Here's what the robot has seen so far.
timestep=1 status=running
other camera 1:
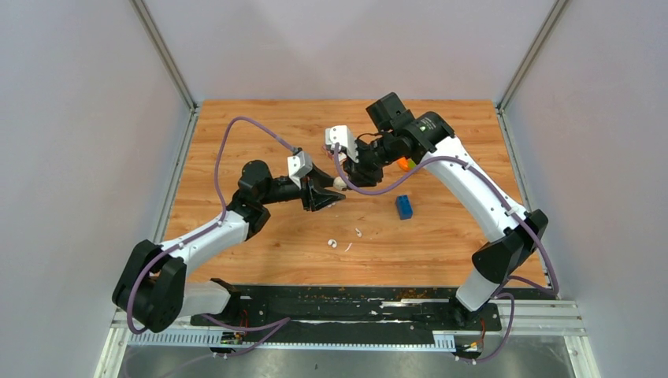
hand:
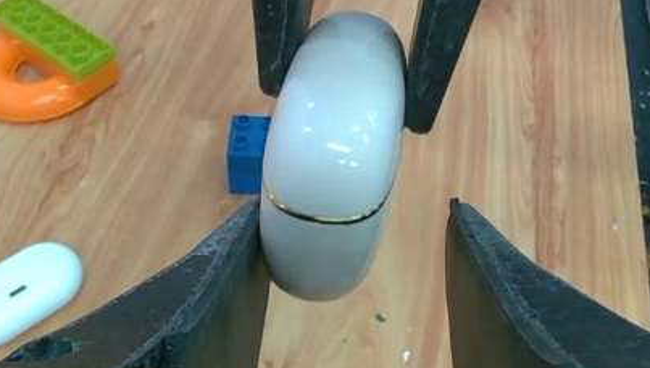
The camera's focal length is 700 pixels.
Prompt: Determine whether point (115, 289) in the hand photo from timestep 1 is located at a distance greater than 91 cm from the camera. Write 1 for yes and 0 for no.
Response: 0

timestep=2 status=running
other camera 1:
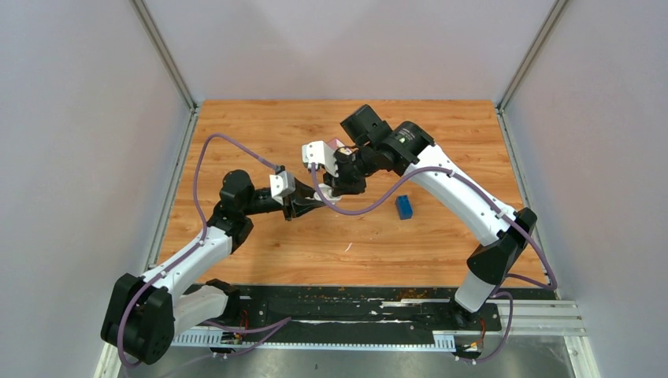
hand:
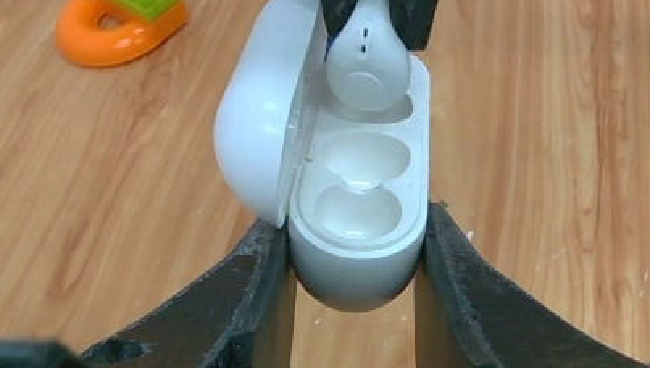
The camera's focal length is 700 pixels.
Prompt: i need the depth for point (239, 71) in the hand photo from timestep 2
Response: 11.9 cm

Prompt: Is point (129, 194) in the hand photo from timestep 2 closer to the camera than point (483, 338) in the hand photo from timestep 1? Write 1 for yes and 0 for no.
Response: 0

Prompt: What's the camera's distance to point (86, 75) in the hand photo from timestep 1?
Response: 46.2 cm

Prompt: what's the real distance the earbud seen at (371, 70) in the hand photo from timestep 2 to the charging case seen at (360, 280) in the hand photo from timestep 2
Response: 3.8 cm

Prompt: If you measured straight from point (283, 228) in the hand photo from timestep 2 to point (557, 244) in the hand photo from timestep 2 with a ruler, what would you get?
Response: 29.1 cm

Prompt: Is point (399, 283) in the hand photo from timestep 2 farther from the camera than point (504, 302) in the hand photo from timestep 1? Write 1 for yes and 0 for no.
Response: 1

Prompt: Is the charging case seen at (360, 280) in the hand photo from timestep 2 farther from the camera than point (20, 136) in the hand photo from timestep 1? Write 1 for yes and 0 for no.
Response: 0

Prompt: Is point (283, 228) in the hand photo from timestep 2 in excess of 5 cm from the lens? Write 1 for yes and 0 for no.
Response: 1

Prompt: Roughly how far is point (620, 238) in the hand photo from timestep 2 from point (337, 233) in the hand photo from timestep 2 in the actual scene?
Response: 30.6 cm

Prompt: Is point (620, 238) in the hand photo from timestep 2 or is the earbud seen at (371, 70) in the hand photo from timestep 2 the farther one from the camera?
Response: point (620, 238) in the hand photo from timestep 2

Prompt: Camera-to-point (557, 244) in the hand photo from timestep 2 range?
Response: 37.9 cm

